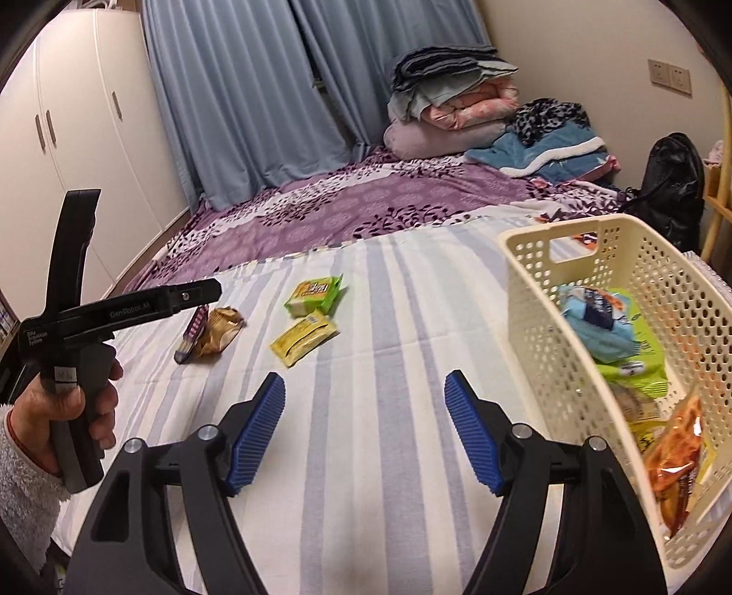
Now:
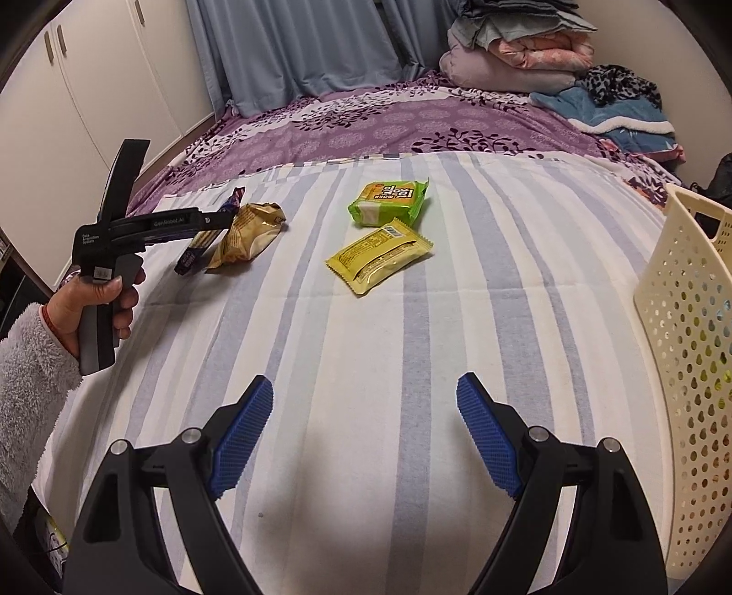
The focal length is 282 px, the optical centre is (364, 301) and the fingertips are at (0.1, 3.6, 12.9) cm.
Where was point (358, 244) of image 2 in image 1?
[289, 332]
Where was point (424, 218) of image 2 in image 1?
[339, 304]
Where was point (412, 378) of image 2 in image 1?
[318, 415]
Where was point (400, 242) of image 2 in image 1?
[315, 327]
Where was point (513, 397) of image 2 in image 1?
[383, 420]
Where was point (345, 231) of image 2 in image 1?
[285, 321]
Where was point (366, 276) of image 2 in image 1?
[292, 353]
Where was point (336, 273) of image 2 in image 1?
[276, 353]
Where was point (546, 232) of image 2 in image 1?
[432, 296]
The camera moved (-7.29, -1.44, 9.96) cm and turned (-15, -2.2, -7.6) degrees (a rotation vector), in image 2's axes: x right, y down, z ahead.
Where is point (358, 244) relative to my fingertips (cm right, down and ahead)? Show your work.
Match in image 1: (289, 332)
Lens distortion: small
Corrected for the turn = (289, 332) rotated by (15, 2.2, 7.6) degrees = (301, 248)
Parallax in x = 301 - 358 = -57 px
Pixels from centre = 301 - 364 = -63 px
Depth = (focal length * move right - pixels from centre * move ahead) / parallax = (282 * (-7.29) - (-63) * 9.96) / (-57) = (-2055.78 - (-627.48)) / (-57) = -1428.3 / (-57) = 25.1 cm
Right of the camera = (x - centre x) * depth / focal length = (358 - 364) * 25.1 / 282 = -0.5 cm
Down from the camera = (y - centre y) * depth / focal length = (244 - 301) * 25.1 / 282 = -5.1 cm
Offset = (right, down, depth) - fingertips = (-0.5, -5.1, 25.1) - (0.1, 3.6, 12.9) = (-0.6, -8.7, 12.2) cm
Between the fingers? no
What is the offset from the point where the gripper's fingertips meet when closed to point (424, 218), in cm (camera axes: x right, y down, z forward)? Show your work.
Match in image 1: (339, 304)
Lens distortion: small
Corrected for the turn = (339, 304) rotated by (15, 2.2, 7.6) degrees = (354, 226)
Parallax in x = 354 - 424 = -70 px
Pixels from centre = 354 - 364 = -10 px
Depth = (focal length * move right - pixels from centre * move ahead) / parallax = (282 * (-7.29) - (-10) * 9.96) / (-70) = (-2055.78 - (-99.6)) / (-70) = -1956.18 / (-70) = 27.9 cm
Right of the camera ≈ 6.2 cm
Down from the camera ≈ -8.7 cm
Offset = (right, down, depth) - fingertips = (6.2, -8.7, 27.9) - (0.1, 3.6, 12.9) = (6.1, -12.3, 15.0) cm
Between the fingers? no
